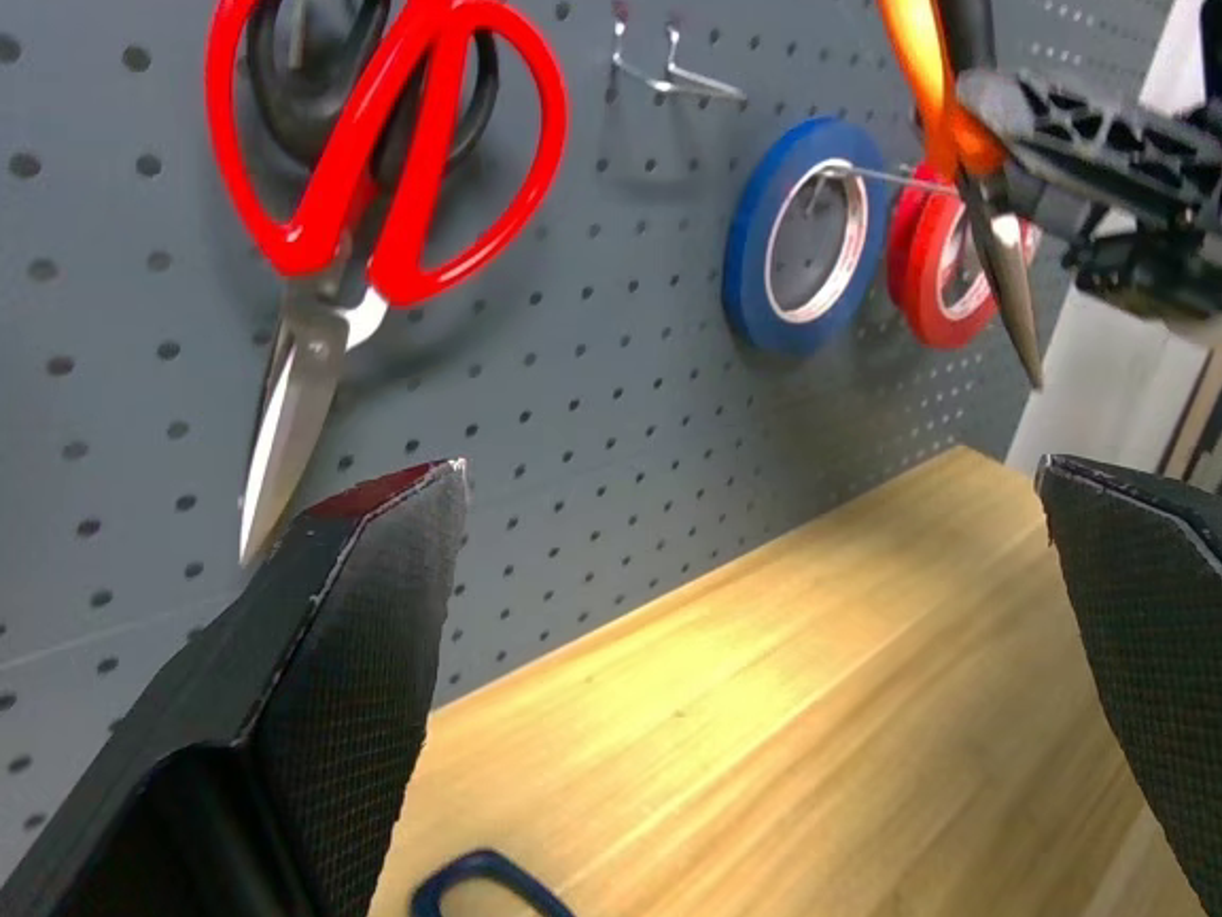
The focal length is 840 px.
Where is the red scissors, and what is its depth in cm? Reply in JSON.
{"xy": [389, 130], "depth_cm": 20.8}
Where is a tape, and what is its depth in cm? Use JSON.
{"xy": [813, 147], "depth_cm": 37.0}
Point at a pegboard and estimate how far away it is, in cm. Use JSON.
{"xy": [643, 448], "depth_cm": 40.1}
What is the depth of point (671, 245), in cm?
35.0
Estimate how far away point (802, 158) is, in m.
0.366
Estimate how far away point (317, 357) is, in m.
0.220
